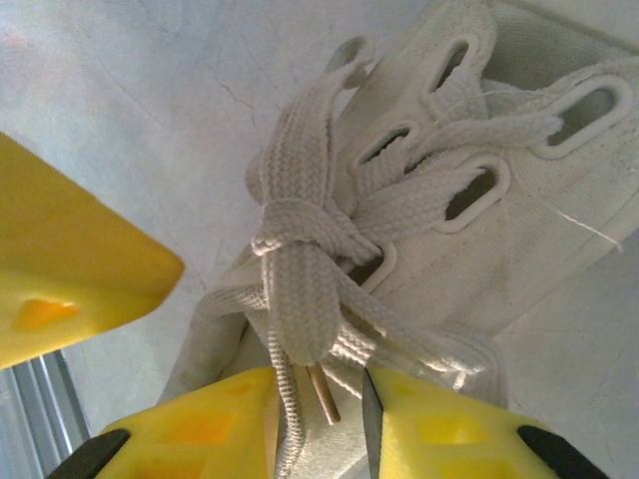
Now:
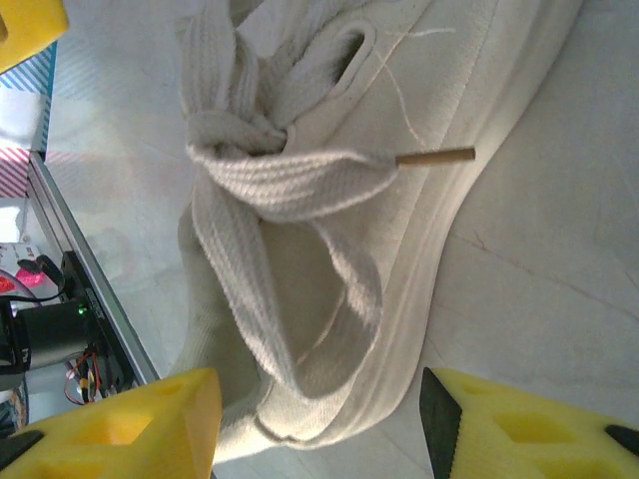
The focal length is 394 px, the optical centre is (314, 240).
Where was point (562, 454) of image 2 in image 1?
on the gripper
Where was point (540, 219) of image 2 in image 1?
[547, 367]
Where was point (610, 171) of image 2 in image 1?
[626, 354]
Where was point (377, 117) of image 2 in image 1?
[478, 267]
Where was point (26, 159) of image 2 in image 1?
out of view
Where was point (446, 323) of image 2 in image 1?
hidden
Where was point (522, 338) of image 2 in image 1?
hidden
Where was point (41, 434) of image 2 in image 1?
on the gripper
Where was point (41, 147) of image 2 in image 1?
out of view
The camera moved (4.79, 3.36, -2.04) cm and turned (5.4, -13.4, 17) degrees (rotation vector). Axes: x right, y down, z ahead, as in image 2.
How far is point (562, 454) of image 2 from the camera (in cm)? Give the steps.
Match in image 1: it moves with the camera, so can't triangulate
Depth by eye: about 5.8 cm
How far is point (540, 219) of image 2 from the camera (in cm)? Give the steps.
Match in image 1: (547, 367)
Lens distortion: small
Without the rotation = (547, 367) rotated by (-5.4, 13.4, -17) degrees = (747, 332)
Parallax in x = 747 - 540 = 207 px
Pixels from centre = 747 - 314 = 433 px
Depth = (focal length * move right - pixels from centre * move ahead) / parallax = (394 * 4.79 - 433 * (-2.04)) / 207 = (1887.26 - (-883.32)) / 207 = 2770.58 / 207 = 13.4 cm
